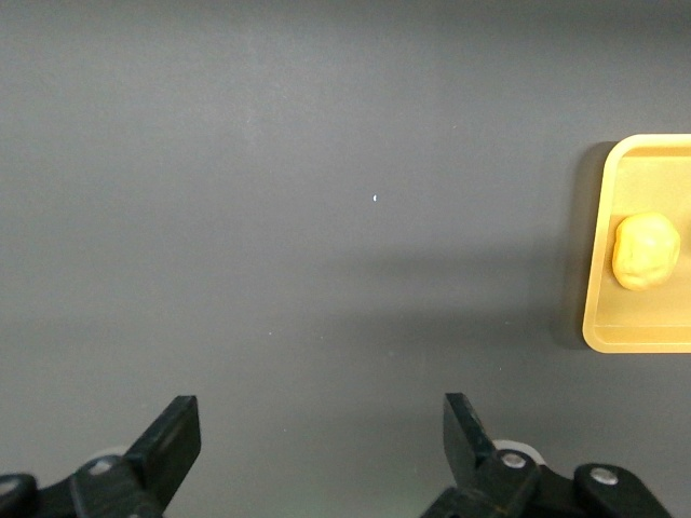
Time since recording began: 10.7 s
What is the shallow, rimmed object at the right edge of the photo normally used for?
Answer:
Holding or carrying things
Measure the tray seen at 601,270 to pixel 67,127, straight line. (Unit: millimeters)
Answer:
659 mm
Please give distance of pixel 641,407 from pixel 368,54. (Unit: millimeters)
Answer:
585 mm
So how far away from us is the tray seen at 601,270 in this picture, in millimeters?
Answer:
507 mm
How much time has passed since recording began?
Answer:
10.7 seconds
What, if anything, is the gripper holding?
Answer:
Nothing
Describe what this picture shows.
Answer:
Two black gripper fingers reach over a plain grey surface, with a yellow tray holding a smooth yellow lump at the right edge.
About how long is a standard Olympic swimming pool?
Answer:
50 metres
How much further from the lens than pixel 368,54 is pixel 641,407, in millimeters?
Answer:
105 mm
